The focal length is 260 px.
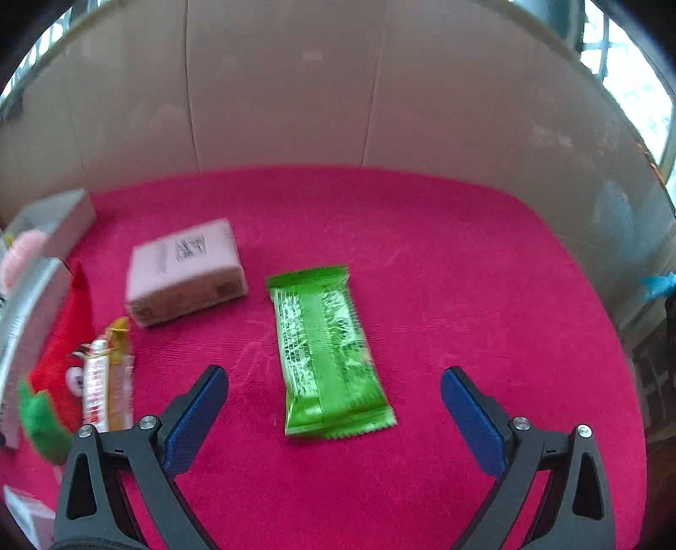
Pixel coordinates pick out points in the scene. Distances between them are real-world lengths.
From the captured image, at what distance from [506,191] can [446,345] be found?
298 millimetres

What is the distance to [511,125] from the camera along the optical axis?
22.0 cm

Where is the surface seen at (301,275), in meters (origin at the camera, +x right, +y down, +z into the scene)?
(-0.019, -0.009, 0.152)

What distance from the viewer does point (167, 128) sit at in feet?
0.676

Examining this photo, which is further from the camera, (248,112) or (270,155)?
(270,155)

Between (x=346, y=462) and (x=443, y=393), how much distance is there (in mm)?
54

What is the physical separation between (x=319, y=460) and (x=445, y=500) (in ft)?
0.214

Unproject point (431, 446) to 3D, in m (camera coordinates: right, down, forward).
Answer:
(0.047, 0.075, 0.104)

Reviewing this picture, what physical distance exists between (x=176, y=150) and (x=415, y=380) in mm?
325

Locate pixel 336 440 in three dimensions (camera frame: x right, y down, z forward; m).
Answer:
(0.001, 0.068, 0.105)

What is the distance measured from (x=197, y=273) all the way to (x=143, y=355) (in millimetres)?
60

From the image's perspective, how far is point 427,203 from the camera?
0.239 meters

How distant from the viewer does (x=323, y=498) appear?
0.285 feet

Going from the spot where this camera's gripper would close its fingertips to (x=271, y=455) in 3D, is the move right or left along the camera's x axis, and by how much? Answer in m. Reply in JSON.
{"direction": "left", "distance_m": 0.029}

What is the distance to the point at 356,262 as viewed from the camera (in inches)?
6.96

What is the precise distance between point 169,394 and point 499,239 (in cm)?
29.0

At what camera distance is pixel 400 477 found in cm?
9.4

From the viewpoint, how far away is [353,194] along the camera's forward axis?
234 mm

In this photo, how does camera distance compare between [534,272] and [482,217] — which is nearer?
[534,272]

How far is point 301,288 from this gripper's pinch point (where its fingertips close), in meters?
0.046

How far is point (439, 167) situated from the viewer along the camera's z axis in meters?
0.277

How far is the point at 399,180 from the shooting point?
10.38 inches

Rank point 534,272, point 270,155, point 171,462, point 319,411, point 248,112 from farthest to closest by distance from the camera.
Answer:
point 270,155 > point 248,112 > point 534,272 > point 319,411 > point 171,462

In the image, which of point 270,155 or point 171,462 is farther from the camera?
point 270,155

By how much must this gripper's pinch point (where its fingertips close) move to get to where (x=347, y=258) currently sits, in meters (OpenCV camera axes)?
(0.008, -0.059, 0.049)

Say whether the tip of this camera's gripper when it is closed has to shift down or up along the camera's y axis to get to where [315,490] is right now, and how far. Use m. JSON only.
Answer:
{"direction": "down", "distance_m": 0.050}

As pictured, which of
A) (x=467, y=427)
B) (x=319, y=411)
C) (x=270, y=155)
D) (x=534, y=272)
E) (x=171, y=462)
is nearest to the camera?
(x=171, y=462)
